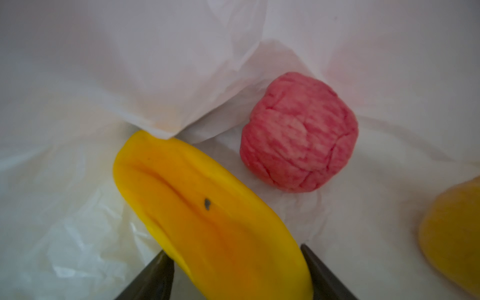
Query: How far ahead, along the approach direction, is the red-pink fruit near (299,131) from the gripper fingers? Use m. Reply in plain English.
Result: In the gripper's forward direction, the gap from the tips to the red-pink fruit near (299,131) measures 0.024 meters.
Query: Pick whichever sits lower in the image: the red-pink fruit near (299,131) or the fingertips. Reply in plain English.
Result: The fingertips are lower in the image.
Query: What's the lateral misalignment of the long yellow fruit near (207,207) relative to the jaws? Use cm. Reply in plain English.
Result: Relative to the jaws, the side-to-side position of the long yellow fruit near (207,207) is 1.5 centimeters left.
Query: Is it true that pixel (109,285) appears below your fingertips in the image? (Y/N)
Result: Y.
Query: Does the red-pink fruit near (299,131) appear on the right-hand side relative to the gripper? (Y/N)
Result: Y.
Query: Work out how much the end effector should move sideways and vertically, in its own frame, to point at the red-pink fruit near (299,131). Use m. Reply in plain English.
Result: The in-plane displacement from the gripper axis to the red-pink fruit near (299,131) amounts to 0.033 meters right and 0.059 meters up.
